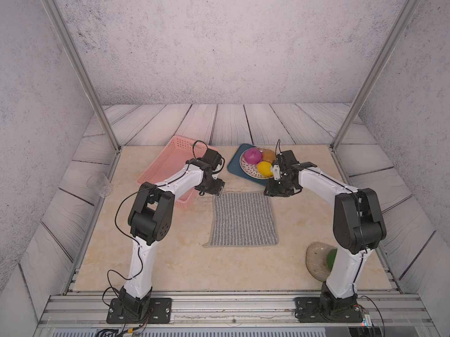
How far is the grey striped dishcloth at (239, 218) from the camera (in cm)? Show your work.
Endpoints: (238, 191), (240, 246)
True span ≈ 23.8 cm
Span in the image = √((240 - 238)² + (246 - 191)²) = 55 px
Focal length ≈ 230 px
Distance from the camera = focal length × true span / span in the image = 230 × 23.8 / 55 = 99.5 cm
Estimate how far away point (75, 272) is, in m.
0.853
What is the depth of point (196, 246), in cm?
89.3
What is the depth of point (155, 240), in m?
0.562
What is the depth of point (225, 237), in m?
0.908
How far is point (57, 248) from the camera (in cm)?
80.7
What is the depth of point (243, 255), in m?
0.867
